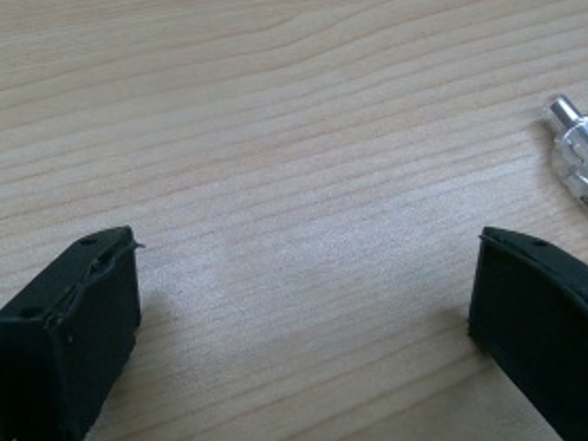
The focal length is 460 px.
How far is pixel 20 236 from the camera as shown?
108mm

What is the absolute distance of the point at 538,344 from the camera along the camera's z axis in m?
0.08

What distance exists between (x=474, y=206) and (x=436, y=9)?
78 mm

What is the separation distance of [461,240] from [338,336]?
0.132ft

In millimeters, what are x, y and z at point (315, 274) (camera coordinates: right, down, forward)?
(5, 13, 109)

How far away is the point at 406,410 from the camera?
3.77 inches

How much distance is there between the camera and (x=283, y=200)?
119 millimetres

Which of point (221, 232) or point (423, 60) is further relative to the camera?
point (423, 60)

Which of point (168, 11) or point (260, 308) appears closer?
point (260, 308)

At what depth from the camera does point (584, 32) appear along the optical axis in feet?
0.52

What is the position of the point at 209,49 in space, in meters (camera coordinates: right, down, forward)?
(-0.027, -0.054, 0.144)

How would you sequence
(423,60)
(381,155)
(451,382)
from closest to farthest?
(451,382) → (381,155) → (423,60)

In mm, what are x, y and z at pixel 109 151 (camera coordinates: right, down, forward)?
(-51, -19, 122)

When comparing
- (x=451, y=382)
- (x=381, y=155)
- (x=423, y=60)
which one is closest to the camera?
(x=451, y=382)

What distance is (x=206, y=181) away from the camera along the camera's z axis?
0.393 feet

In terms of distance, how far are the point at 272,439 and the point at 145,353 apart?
0.106 feet

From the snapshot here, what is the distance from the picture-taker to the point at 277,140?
128mm

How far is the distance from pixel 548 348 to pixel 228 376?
0.194 ft

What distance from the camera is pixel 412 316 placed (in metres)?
0.11

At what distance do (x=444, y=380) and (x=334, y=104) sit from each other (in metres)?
0.08

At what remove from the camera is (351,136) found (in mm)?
130

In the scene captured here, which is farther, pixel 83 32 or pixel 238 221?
pixel 83 32

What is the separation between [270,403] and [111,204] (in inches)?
2.47
